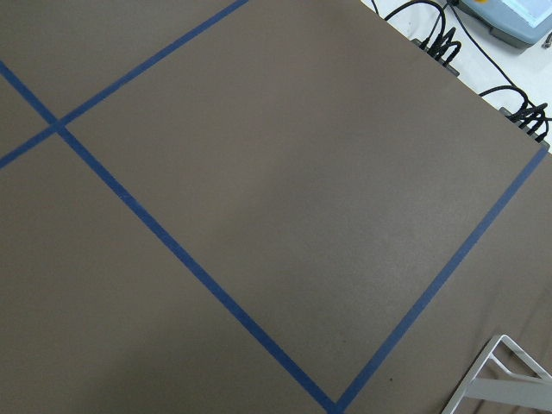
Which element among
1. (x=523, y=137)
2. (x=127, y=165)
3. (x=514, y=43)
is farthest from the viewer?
(x=514, y=43)

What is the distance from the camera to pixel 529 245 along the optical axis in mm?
437

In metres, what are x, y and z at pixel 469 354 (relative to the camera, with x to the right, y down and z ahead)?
(0.187, 0.144, 0.386)

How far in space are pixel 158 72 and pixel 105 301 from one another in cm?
25.6

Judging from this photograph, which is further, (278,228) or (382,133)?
(382,133)

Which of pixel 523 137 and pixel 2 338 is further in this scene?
pixel 523 137

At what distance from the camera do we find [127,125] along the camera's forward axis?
42.5 cm

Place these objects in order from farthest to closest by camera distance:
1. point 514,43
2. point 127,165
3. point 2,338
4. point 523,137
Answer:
1. point 514,43
2. point 523,137
3. point 127,165
4. point 2,338

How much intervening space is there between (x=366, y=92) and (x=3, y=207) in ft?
1.333

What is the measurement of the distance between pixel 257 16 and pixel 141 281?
1.148 feet

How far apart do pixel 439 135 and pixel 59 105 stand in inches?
16.83

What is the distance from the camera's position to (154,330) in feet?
1.171

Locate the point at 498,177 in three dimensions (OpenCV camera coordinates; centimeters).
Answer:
(25.7, -3.3, 46.3)

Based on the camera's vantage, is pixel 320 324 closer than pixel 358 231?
Yes

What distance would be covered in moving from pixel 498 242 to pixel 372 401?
0.718 feet

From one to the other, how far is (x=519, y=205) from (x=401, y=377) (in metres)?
0.241

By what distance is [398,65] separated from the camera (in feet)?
1.648

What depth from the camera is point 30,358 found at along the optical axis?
33.7cm

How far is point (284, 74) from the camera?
47.5 centimetres

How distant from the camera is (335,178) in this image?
435mm

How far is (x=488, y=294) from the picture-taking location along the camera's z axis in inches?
16.17

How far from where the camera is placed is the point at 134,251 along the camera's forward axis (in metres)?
0.379

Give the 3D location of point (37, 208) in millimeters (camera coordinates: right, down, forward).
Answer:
(-230, 3, 382)
